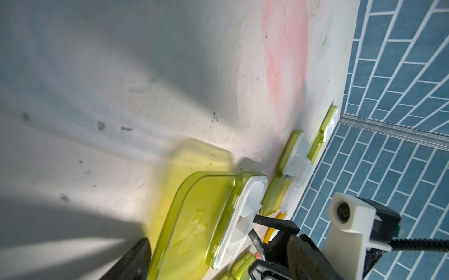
claw tip to the green lid at (201, 208) distance: 2.7 cm
